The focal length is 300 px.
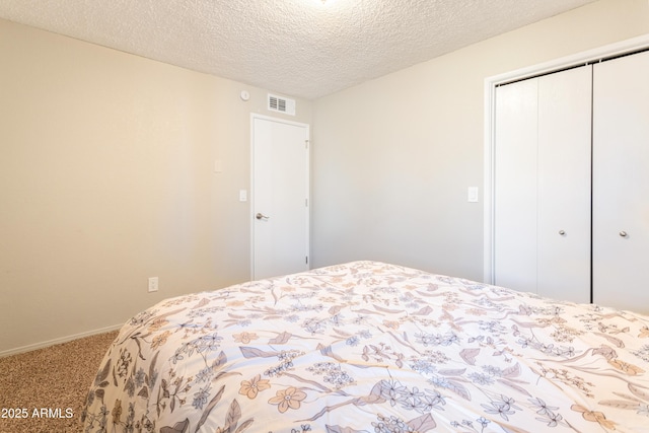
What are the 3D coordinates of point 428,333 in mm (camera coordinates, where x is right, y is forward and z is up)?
(343, 983, -385)

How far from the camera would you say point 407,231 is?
2.77 metres

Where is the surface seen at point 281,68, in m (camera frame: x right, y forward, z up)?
(-0.39, 2.72, 1.35)

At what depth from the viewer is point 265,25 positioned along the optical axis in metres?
2.06

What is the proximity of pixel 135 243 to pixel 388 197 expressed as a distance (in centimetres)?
230

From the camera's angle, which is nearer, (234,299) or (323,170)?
(234,299)

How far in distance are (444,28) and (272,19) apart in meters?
1.20

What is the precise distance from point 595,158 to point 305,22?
2.06 m

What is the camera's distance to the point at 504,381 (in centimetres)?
71

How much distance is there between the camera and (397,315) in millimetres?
1128

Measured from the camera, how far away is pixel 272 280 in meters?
1.58

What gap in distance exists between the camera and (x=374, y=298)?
1.32 metres

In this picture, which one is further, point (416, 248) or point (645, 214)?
point (416, 248)

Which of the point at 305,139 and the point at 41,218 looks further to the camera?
the point at 305,139

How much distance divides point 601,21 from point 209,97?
2.97m

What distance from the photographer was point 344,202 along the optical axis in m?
3.35

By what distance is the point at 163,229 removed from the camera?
2.65 metres

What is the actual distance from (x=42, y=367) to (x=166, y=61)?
2.44 metres

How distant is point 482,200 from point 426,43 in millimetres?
1283

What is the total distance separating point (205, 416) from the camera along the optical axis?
2.15 ft

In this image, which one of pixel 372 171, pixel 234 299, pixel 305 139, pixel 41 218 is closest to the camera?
pixel 234 299

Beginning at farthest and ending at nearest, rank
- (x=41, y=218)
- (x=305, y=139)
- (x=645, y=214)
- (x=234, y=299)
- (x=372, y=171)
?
(x=305, y=139), (x=372, y=171), (x=41, y=218), (x=645, y=214), (x=234, y=299)

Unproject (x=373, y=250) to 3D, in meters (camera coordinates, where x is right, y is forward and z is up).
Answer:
(0.51, 3.07, -0.35)
